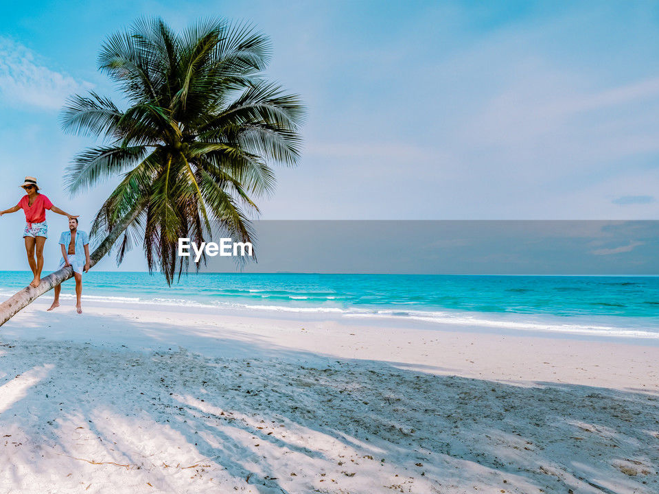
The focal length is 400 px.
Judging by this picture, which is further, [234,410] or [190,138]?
[190,138]

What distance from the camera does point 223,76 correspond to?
7869 mm

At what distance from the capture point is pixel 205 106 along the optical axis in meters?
7.75

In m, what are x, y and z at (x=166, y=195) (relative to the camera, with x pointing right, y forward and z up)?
(-2.59, 6.04, 0.81)

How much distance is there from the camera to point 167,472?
3.26 metres

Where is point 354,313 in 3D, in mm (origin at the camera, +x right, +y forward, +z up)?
(1039, 18097, -3006)

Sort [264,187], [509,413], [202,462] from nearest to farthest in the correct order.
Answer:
1. [202,462]
2. [509,413]
3. [264,187]

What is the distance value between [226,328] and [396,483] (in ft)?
28.5

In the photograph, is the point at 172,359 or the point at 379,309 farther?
the point at 379,309

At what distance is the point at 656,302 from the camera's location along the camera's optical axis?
92.1 ft

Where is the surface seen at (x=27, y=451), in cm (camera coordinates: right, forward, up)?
(-266, 325, -180)

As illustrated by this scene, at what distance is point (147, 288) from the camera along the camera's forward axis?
1340 inches

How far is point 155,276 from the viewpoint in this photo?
66585 mm

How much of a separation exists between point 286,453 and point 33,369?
416 centimetres

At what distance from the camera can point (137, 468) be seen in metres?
3.25

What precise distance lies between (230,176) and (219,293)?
71.0ft

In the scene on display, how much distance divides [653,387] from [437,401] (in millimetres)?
3946

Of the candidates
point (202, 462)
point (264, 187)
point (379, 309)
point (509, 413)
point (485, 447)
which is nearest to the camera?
point (202, 462)

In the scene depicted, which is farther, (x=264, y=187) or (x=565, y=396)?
(x=264, y=187)

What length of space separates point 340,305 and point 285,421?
1806 cm

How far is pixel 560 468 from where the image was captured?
3787 mm

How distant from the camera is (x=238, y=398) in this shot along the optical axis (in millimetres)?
5103

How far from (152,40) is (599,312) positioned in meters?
23.6
